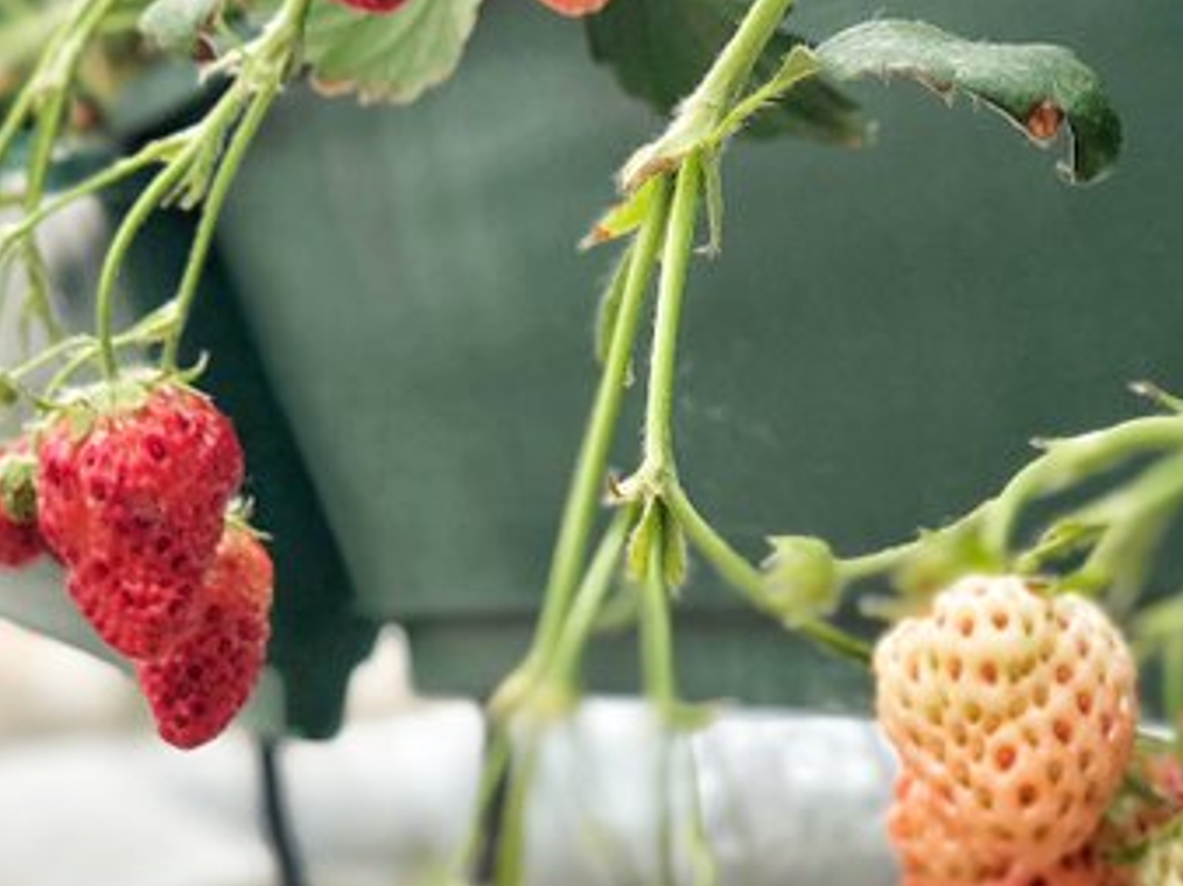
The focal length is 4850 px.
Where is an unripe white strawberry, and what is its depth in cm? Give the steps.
Position in the image: (1009, 712)
Edges: (950, 586), (1079, 845)
Apparent size = sqrt((1079 - 950)**2 + (845 - 586)**2) = 289 px
True size ~ 3.5 cm
Depth = focal length * true size / apparent size = 4850 * 3.5 / 289 = 58.7 cm
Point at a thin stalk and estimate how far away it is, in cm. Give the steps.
Position in the image: (596, 439)
Edges: (526, 684), (663, 183)
Apparent size = sqrt((663 - 526)**2 + (684 - 183)**2) = 519 px
True size ~ 6.0 cm
Depth = focal length * true size / apparent size = 4850 * 6.0 / 519 = 56.1 cm
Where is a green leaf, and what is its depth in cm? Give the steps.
Position in the image: (992, 82)
Edges: (841, 33), (1121, 134)
Apparent size = sqrt((1121 - 841)**2 + (134 - 33)**2) = 298 px
True size ~ 3.4 cm
Depth = focal length * true size / apparent size = 4850 * 3.4 / 298 = 55.3 cm
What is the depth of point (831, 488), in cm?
74.3
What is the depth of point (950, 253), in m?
0.705
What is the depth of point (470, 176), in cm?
76.5
